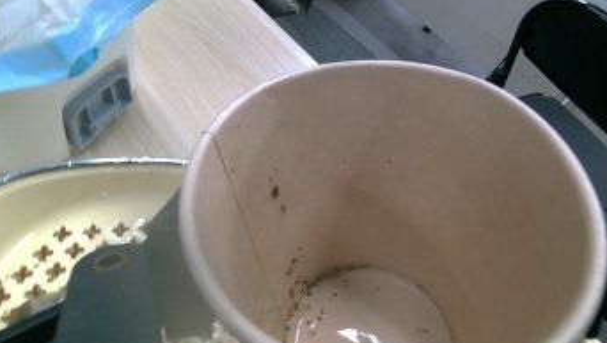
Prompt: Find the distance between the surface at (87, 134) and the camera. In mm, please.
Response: 327 mm

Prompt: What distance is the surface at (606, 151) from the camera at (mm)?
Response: 959 mm

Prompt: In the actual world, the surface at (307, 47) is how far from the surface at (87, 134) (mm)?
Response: 1378 mm

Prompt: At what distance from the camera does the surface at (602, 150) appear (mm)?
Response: 960 mm

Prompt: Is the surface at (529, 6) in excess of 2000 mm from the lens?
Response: No

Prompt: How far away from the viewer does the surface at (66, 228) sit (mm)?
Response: 197 mm

